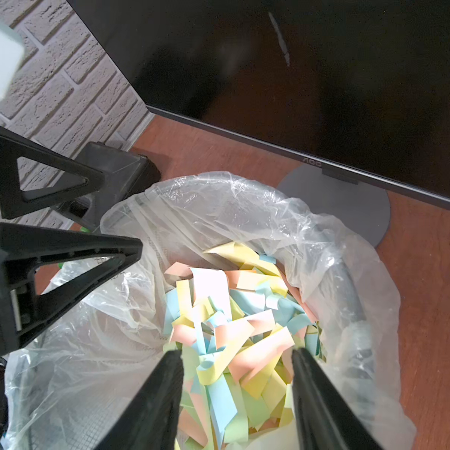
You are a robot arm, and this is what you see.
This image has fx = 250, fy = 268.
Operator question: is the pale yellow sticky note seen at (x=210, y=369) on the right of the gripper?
Nope

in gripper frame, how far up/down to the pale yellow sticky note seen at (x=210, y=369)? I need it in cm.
down 13.9

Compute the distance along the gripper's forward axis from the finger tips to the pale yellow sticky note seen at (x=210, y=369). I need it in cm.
9.4

